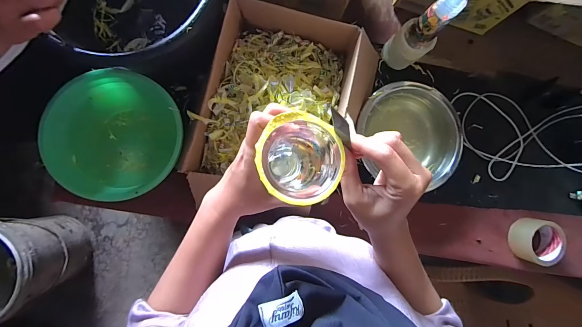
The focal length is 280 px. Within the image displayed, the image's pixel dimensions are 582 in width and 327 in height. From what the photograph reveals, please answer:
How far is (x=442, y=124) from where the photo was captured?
23.54 inches

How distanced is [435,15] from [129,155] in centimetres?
63.1

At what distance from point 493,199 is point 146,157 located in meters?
0.784

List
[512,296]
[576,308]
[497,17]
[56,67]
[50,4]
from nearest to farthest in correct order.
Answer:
[50,4] → [497,17] → [576,308] → [56,67] → [512,296]

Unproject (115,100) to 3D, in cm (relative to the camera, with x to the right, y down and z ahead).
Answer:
(-34.6, -12.5, 56.4)

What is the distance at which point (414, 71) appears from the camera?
662 millimetres

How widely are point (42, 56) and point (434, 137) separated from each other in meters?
1.354

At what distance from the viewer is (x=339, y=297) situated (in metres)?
0.248

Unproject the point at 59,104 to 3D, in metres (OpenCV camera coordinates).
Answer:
(-0.415, -0.107, 0.517)

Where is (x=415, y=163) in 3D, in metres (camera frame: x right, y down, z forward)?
(0.102, -0.001, 0.227)

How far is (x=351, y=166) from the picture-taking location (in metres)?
0.240

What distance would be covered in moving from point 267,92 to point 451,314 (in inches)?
17.55

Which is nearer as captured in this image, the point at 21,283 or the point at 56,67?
the point at 21,283

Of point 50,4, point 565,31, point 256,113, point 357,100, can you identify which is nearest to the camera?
point 256,113

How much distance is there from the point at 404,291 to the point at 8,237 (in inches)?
43.75

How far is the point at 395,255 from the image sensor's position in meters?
0.297

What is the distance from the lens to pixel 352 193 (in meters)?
0.243

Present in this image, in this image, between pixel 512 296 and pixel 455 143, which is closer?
pixel 455 143

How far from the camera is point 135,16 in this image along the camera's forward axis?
20.55 inches

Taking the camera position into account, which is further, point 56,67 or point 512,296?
point 512,296

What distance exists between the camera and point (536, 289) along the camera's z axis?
0.912m

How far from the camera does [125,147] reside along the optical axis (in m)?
0.571

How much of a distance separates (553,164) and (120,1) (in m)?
0.999
